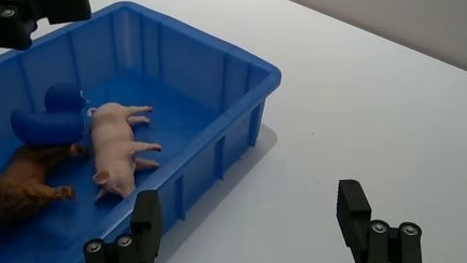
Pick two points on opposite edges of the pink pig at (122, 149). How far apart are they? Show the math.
True size ≈ 4.9 cm
Edge pixels: (93, 151), (160, 148)
Apparent size = sqrt((160 - 93)^2 + (151 - 148)^2) = 67 px
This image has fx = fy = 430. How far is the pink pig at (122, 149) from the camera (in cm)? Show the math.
Distance = focal length * true size / apparent size = 430 * 4.9 / 67 = 31.4 cm
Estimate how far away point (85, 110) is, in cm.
37.9
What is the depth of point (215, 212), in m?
0.315
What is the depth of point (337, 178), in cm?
35.4
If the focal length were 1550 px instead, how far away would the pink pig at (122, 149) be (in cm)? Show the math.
Distance = focal length * true size / apparent size = 1550 * 4.9 / 67 = 113.4 cm
